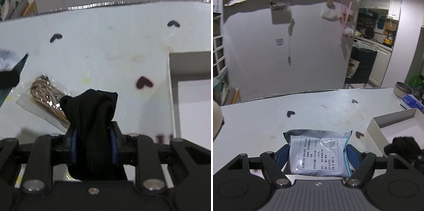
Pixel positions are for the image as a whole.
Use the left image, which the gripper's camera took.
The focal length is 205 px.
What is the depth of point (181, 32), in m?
0.39
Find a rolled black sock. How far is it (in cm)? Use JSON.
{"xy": [94, 118], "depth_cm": 12.2}
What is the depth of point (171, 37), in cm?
38.5
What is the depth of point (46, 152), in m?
0.08
